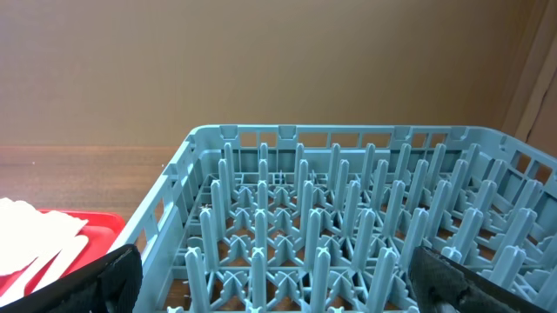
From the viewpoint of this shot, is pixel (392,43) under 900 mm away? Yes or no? Yes.
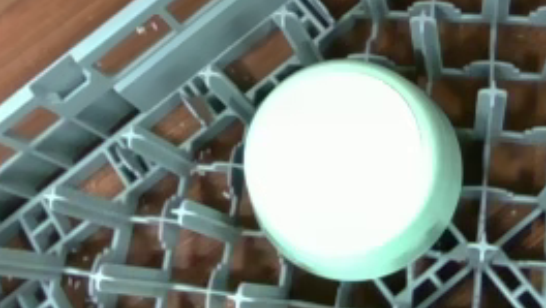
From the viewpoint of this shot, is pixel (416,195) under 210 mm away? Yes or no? No.
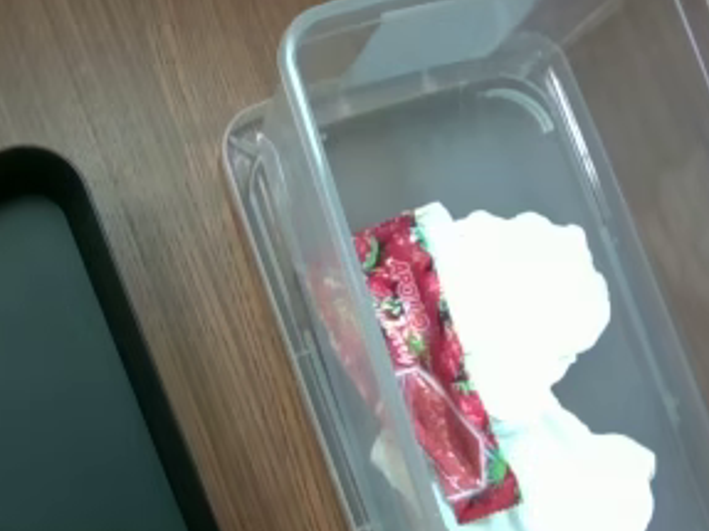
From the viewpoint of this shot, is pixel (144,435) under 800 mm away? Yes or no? Yes.
